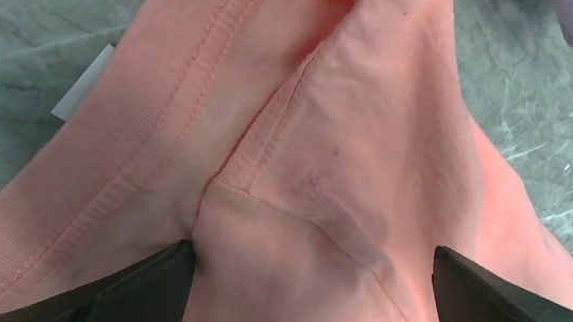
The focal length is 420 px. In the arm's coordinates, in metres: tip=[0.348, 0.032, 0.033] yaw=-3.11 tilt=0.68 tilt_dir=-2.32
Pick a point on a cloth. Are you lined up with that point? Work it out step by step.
Cloth: at (275, 120)
Going straight down, the gripper lands at: (288, 232)
Error right in the image: about -0.005 m
Error up in the image: about 0.045 m
Image right, in the arm's axes = (cos(yaw), sin(yaw)) = (cos(-3.11), sin(-3.11)) = (-1.000, -0.032)
Image up, in the arm's axes = (-sin(yaw), cos(yaw)) = (0.032, -1.000)
Move = error right * image right + error up * image up = -0.005 * (-1.000, -0.032) + 0.045 * (0.032, -1.000) = (0.006, -0.045) m
Target = tip + move = (0.348, 0.032) + (0.006, -0.045) = (0.354, -0.013) m
Distance to move = sqrt(0.006^2 + (-0.045)^2) = 0.045 m
Lined up (within 0.02 m)? 0.045 >= 0.02, so no
